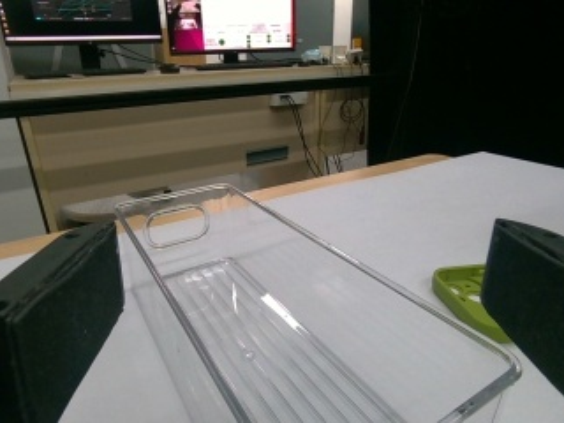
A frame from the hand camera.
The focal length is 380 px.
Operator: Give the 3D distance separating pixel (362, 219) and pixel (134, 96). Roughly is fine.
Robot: roughly 0.84 m
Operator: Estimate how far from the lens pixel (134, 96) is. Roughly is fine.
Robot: roughly 1.04 m
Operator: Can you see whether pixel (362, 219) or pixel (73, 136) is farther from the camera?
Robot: pixel (73, 136)
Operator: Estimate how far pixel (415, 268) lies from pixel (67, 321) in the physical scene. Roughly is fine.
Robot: roughly 0.32 m
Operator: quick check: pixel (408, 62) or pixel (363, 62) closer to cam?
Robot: pixel (408, 62)
